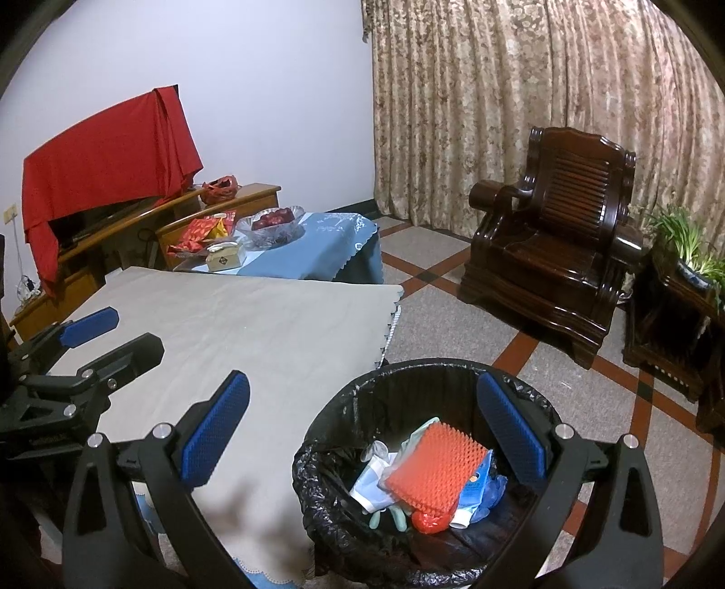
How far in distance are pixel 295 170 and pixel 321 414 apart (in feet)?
7.045

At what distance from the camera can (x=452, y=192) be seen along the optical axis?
2.080 metres

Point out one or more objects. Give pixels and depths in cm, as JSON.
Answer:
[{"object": "table", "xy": [254, 326], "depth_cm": 56.8}]

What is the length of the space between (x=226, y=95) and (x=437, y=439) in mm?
2217

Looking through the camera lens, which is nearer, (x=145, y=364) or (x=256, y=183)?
(x=145, y=364)

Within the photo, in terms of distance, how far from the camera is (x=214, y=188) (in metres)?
1.382

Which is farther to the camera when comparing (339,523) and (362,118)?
(362,118)

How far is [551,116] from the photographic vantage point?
1.150 m

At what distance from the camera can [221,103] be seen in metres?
1.403

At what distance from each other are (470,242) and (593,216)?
1.069 meters

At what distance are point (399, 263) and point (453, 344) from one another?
0.818 meters

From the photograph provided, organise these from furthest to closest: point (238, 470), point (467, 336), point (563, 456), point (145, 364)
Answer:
point (467, 336)
point (238, 470)
point (145, 364)
point (563, 456)

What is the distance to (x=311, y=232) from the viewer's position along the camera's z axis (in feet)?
3.363

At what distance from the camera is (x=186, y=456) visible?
6.2cm

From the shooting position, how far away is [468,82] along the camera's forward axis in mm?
1495

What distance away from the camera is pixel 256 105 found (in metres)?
1.582

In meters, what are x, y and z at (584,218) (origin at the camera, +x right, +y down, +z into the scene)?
(1.236, -0.442, 1.144)

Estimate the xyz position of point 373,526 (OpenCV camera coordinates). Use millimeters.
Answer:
(14, 344, 313)
